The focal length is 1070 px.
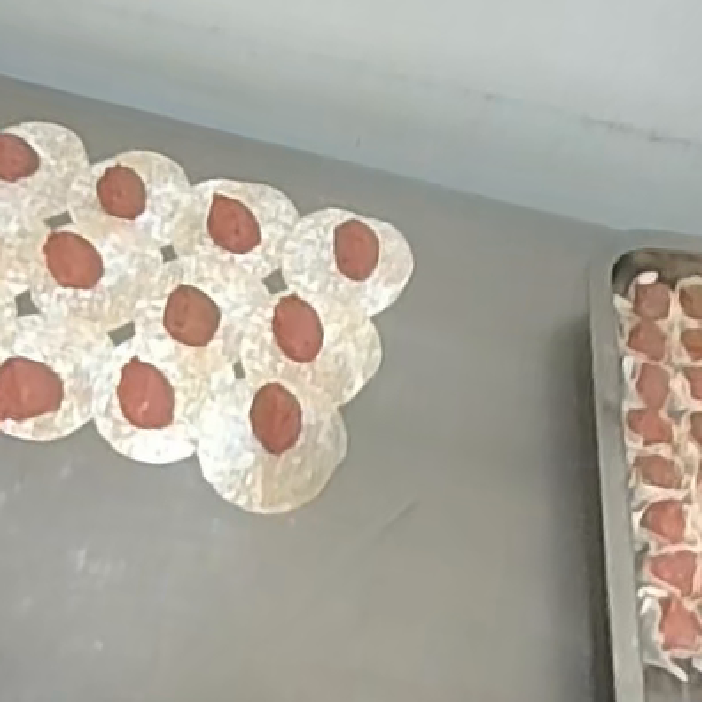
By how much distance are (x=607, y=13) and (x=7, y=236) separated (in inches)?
15.97

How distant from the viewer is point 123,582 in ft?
1.871

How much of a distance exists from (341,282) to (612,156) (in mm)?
206

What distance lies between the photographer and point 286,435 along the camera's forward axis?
2.009ft

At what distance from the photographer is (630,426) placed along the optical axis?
61.5 centimetres

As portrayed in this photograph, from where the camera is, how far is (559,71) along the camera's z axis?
0.705 meters

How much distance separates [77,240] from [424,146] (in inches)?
9.90

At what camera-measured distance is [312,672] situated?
1.840ft

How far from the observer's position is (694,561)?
576mm

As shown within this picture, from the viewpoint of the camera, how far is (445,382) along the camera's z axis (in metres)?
0.667

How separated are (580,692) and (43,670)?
0.279 meters

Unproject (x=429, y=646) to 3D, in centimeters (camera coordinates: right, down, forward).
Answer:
(4.0, 15.6, 58.1)

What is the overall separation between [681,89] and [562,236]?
0.391 ft

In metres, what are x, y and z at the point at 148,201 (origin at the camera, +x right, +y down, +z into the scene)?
(-0.136, -0.100, 0.700)

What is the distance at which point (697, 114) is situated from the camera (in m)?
0.703

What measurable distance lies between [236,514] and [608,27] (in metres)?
0.381

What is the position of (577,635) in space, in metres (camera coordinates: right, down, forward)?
(0.120, 0.153, 0.599)

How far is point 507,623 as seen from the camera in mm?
595
